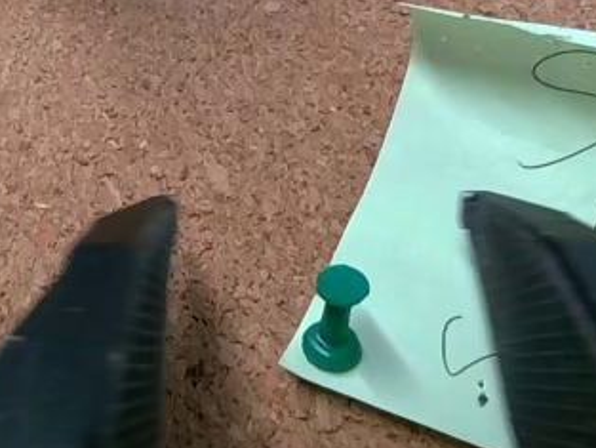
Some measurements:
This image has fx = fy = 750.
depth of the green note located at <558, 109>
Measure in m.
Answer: 0.116
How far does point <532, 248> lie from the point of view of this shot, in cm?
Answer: 9.2
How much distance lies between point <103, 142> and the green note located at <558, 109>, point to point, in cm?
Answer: 7.5
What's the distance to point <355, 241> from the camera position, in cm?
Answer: 11.6
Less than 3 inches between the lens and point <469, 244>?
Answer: no
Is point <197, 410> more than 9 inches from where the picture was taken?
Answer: no
